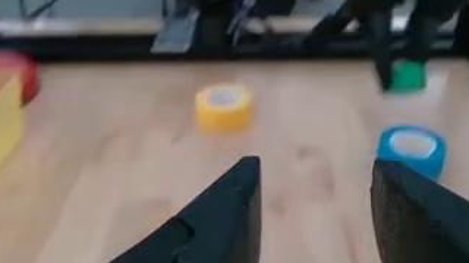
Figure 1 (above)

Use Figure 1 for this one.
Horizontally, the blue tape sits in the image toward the right.
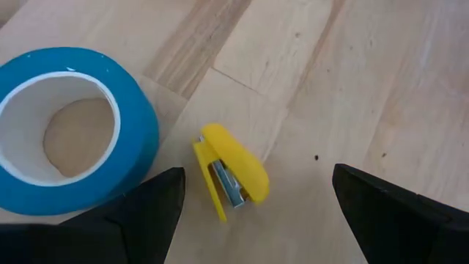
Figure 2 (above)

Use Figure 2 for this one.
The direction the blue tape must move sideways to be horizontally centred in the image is right.
